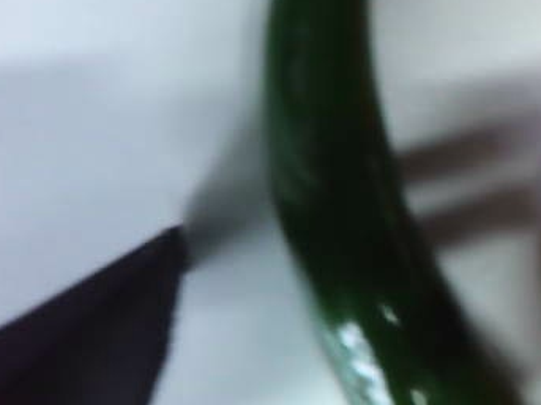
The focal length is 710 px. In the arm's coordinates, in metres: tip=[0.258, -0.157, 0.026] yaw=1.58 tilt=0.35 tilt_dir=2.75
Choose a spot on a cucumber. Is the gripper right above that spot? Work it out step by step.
Cucumber: pixel (336, 136)
Going straight down, the gripper lands at: (370, 249)
Gap right in the picture ≈ -0.008 m
Gap up in the picture ≈ 0.023 m
Picture right, in the arm's axes = (cos(yaw), sin(yaw)) = (cos(1.58), sin(1.58)) = (-0.009, 1.000)
Picture up, in the arm's axes = (-sin(yaw), cos(yaw)) = (-1.000, -0.009)
Move = gap right × picture right + gap up × picture up = -0.008 × (-0.009, 1.000) + 0.023 × (-1.000, -0.009) = (-0.023, -0.008) m
New position = tip + move = (0.258, -0.157) + (-0.023, -0.008) = (0.235, -0.165) m
Distance to move = √((-0.023)² + (-0.008)²) = 0.024 m
Lined up (within 0.02 m)? 0.024 ≥ 0.02, so no
